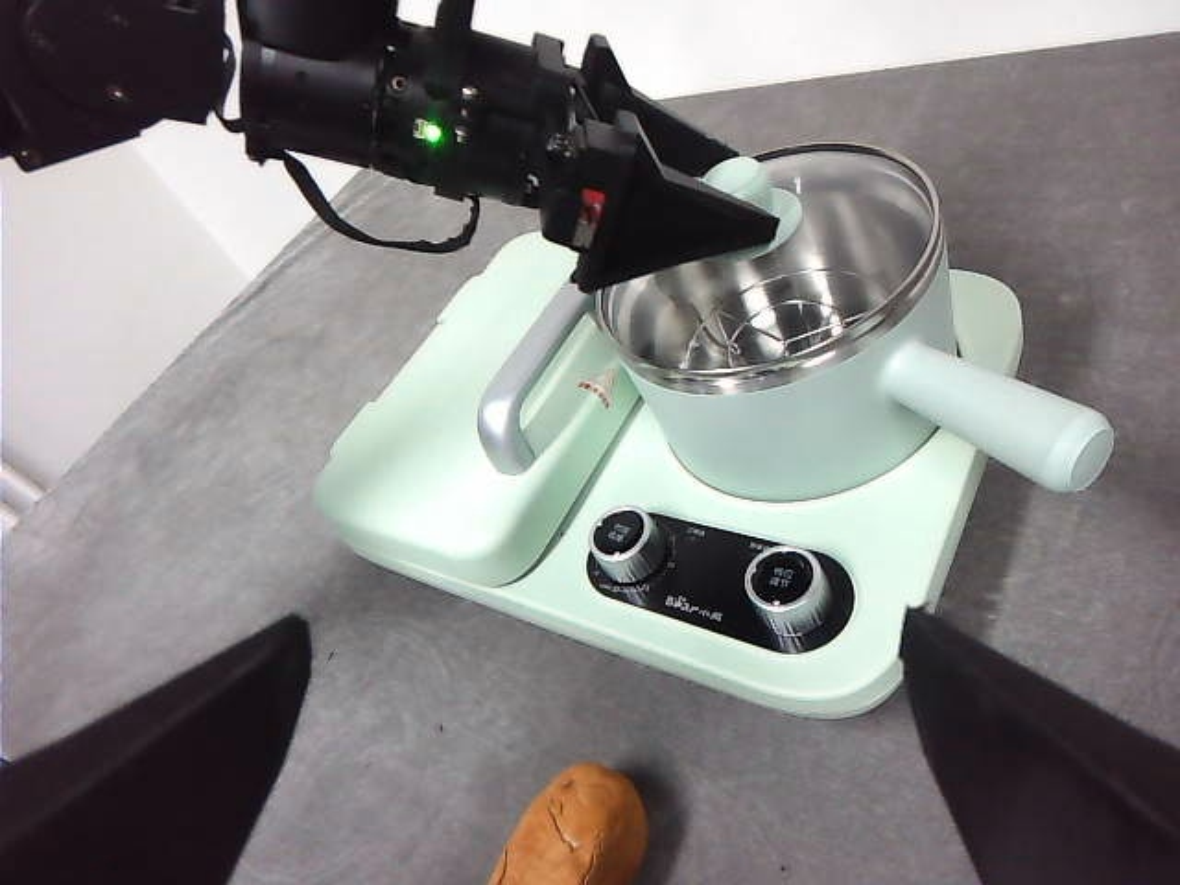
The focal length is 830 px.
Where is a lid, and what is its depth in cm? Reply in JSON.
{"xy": [743, 321], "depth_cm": 40.6}
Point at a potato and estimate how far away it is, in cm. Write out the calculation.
Position in the image: (579, 834)
Edges: (519, 824), (646, 824)
Size in pixels = 646 - 519 = 127 px
True size: about 5.5 cm
Distance = focal length * true size / size in pixels = 830 * 5.5 / 127 = 35.9 cm
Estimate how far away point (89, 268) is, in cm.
145.2
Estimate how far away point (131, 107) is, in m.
0.280
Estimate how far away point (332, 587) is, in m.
0.571
